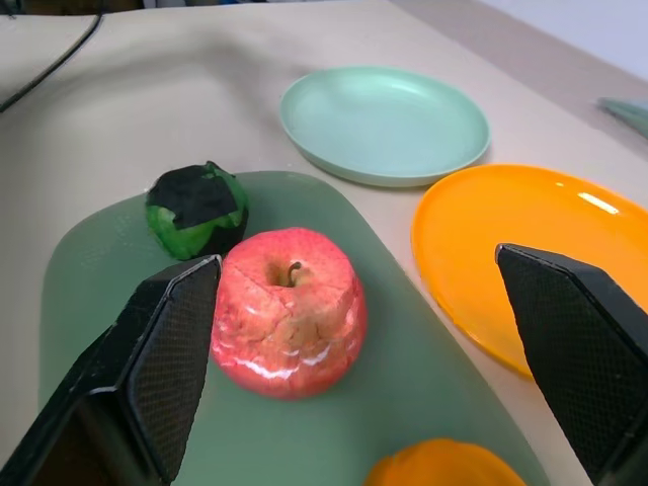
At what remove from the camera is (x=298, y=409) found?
7.81 inches

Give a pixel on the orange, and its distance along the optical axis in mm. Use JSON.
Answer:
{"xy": [446, 469], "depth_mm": 143}

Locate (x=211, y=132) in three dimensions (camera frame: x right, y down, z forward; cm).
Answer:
(-9.8, -10.1, 36.4)

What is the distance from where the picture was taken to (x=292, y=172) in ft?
1.083

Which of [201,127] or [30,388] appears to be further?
[201,127]

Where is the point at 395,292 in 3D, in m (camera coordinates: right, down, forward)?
(0.048, 0.031, 0.253)

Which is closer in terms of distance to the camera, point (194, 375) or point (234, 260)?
point (194, 375)

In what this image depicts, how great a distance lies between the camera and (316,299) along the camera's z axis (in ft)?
0.550

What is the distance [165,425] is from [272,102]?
38.5 centimetres

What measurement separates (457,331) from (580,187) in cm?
18.1

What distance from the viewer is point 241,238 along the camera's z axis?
25.1 centimetres

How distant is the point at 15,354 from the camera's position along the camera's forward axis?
0.681 feet

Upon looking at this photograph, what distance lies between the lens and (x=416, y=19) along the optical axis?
63.1 cm

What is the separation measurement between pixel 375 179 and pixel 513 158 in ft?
0.480

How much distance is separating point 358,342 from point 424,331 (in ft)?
0.219

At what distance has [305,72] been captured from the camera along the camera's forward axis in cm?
46.6

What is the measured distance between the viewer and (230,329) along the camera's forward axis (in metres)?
0.170
